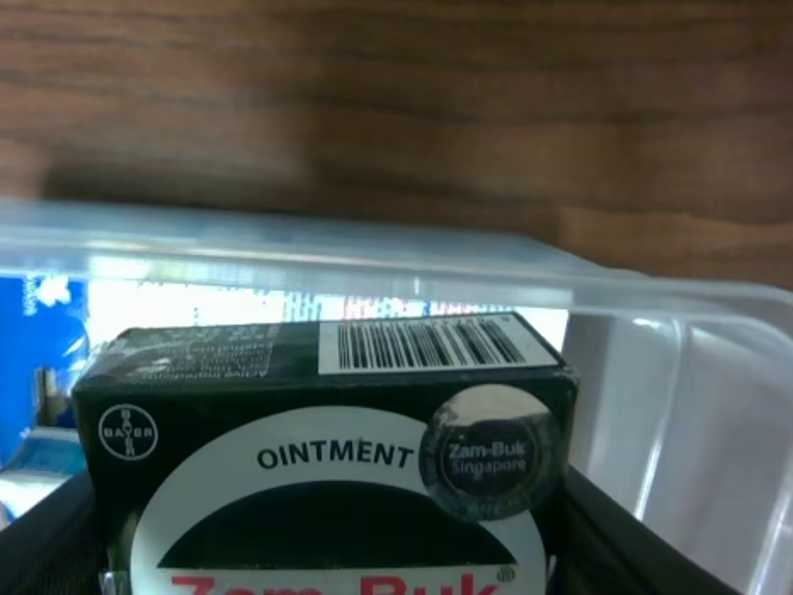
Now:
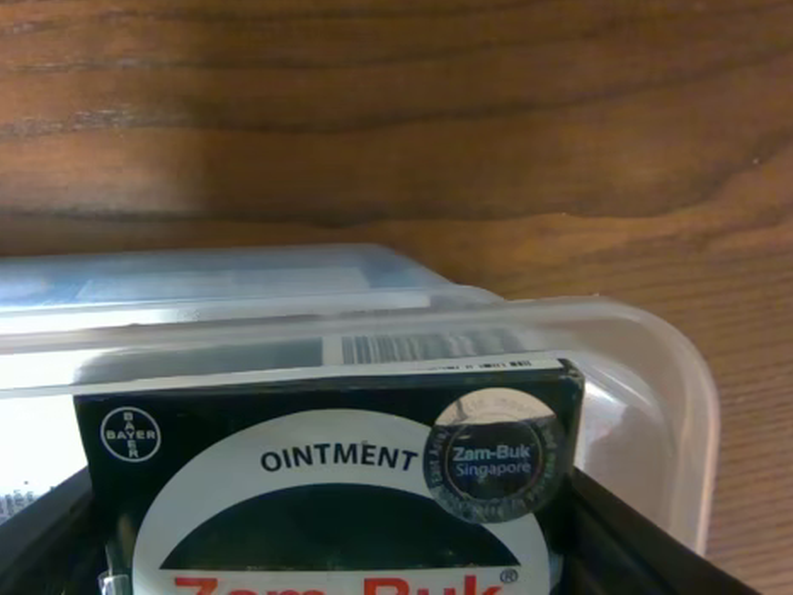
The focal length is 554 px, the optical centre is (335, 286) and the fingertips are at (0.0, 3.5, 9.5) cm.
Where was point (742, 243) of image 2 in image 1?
out of view
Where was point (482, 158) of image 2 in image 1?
[623, 158]
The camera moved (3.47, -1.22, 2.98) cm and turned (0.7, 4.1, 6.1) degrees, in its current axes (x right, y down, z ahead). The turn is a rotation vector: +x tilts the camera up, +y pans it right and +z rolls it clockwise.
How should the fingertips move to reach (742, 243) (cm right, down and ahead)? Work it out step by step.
Match in image 1: out of view, so can't triangulate
Depth ≈ 17.7 cm
Right of the camera ≈ 13.2 cm
Down from the camera ≈ -1.4 cm
From the fingertips = (right, down, depth) − fingertips = (13.2, -1.4, 17.7) − (0.0, 3.5, 9.5) = (13.2, -4.9, 8.2) cm
Would closing now pinch that exact spot? no
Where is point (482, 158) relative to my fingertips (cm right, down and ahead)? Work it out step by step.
Match in image 1: (623, 158)
Lens distortion: small
With the camera's turn undone = (623, 158) rotated by (-0.7, -4.1, -6.1) degrees = (560, 142)
Shift in x = 560 − 482 = 78 px
Pixels from centre = 560 − 335 = 225 px
Depth = (focal length × move right − pixels from centre × move ahead) / shift = (554 × 3.47 − 225 × 2.98) / 78 = (1922.38 − 670.5) / 78 = 1251.88 / 78 = 16.0 cm
Right of the camera = (x − centre x) × depth / focal length = (482 − 335) × 16.0 / 554 = 4.2 cm
Down from the camera = (y − centre y) × depth / focal length = (158 − 286) × 16.0 / 554 = -3.7 cm
From the fingertips = (right, down, depth) − fingertips = (4.2, -3.7, 16.0) − (0.0, 3.5, 9.5) = (4.2, -7.2, 6.5) cm
Would closing now pinch that exact spot? no
